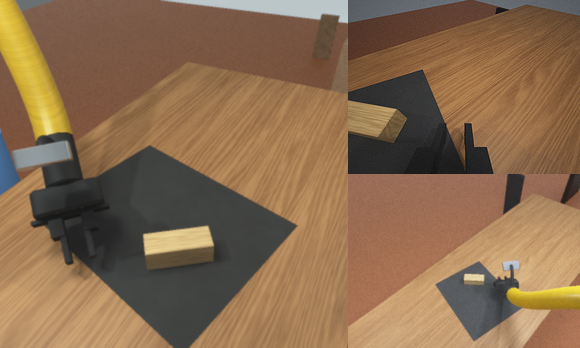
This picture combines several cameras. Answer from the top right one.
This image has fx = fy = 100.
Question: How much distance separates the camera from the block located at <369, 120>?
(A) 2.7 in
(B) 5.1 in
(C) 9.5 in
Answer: (B)

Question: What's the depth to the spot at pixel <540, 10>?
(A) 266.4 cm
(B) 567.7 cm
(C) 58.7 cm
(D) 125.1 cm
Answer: (C)

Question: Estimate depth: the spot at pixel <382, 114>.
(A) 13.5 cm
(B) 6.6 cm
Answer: (A)

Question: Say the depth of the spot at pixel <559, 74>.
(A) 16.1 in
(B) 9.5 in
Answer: (B)

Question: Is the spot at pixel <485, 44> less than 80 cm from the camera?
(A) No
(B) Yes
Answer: (B)

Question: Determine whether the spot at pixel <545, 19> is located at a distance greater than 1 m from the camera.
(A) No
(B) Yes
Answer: (A)

